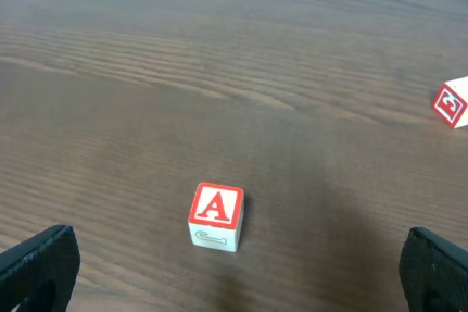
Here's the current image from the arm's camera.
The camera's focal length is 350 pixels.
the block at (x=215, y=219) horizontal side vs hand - left
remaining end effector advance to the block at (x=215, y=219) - 9.5 centimetres
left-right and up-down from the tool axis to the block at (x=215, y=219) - 1.2 centimetres left, 7.5 centimetres down
